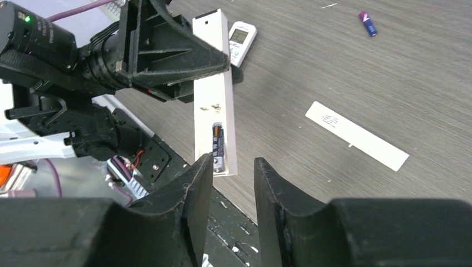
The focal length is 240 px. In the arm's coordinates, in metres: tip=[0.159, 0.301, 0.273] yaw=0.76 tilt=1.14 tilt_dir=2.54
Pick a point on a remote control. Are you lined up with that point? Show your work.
Remote control: pixel (214, 100)
Going straight down, the gripper lands at: (301, 176)
Error right in the image: about -0.033 m
Error up in the image: about 0.056 m
Image right, in the arm's axes = (cos(yaw), sin(yaw)) = (cos(0.76), sin(0.76)) = (0.725, 0.689)
Image up, in the arm's axes = (-sin(yaw), cos(yaw)) = (-0.689, 0.725)
Move = error right * image right + error up * image up = -0.033 * (0.725, 0.689) + 0.056 * (-0.689, 0.725) = (-0.063, 0.018) m
Goal = tip + move = (0.159, 0.301) + (-0.063, 0.018) = (0.096, 0.319) m
Distance to move = sqrt((-0.063)^2 + 0.018^2) = 0.066 m
Lined up (within 0.02 m)? 0.066 >= 0.02, so no
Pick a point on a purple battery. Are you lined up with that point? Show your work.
Purple battery: pixel (367, 23)
Going straight down, the gripper lands at: (301, 176)
Error right in the image: about 0.116 m
Error up in the image: about 0.232 m
Image right, in the arm's axes = (cos(yaw), sin(yaw)) = (cos(0.76), sin(0.76)) = (0.725, 0.689)
Image up, in the arm's axes = (-sin(yaw), cos(yaw)) = (-0.689, 0.725)
Move = error right * image right + error up * image up = 0.116 * (0.725, 0.689) + 0.232 * (-0.689, 0.725) = (-0.076, 0.248) m
Goal = tip + move = (0.159, 0.301) + (-0.076, 0.248) = (0.083, 0.549) m
Distance to move = sqrt((-0.076)^2 + 0.248^2) = 0.259 m
Lined up (within 0.02 m)? 0.259 >= 0.02, so no
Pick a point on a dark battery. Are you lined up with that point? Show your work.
Dark battery: pixel (218, 145)
Going straight down, the gripper lands at: (301, 176)
Error right in the image: about -0.027 m
Error up in the image: about 0.016 m
Image right, in the arm's axes = (cos(yaw), sin(yaw)) = (cos(0.76), sin(0.76)) = (0.725, 0.689)
Image up, in the arm's axes = (-sin(yaw), cos(yaw)) = (-0.689, 0.725)
Move = error right * image right + error up * image up = -0.027 * (0.725, 0.689) + 0.016 * (-0.689, 0.725) = (-0.031, -0.007) m
Goal = tip + move = (0.159, 0.301) + (-0.031, -0.007) = (0.128, 0.294) m
Distance to move = sqrt((-0.031)^2 + (-0.007)^2) = 0.032 m
Lined up (within 0.02 m)? 0.032 >= 0.02, so no
